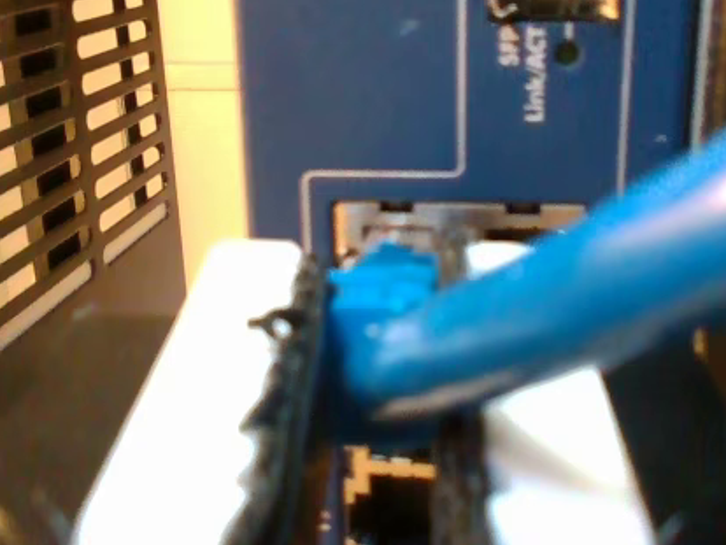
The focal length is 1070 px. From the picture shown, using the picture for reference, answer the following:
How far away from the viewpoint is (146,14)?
1.595 ft

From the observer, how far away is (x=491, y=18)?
3.86 inches

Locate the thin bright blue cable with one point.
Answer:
(681, 256)

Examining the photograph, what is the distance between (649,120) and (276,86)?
0.117ft

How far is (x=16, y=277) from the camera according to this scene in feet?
1.23

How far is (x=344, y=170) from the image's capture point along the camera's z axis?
0.11 m

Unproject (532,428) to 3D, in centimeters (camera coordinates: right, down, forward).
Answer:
(1.3, 1.2, 7.9)

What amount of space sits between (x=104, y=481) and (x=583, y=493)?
0.105 ft

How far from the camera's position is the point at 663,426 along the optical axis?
7.9 cm

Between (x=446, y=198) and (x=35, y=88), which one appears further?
(x=35, y=88)

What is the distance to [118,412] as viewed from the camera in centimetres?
8.0

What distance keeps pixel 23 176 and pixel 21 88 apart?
30 mm

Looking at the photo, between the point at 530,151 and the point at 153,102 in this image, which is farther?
the point at 153,102

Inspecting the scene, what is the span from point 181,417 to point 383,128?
0.04 m

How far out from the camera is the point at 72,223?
16.36 inches

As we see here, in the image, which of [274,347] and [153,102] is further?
[153,102]

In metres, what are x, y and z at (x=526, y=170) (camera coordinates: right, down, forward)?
(0.016, -0.010, 0.102)

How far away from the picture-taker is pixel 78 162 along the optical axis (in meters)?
0.42
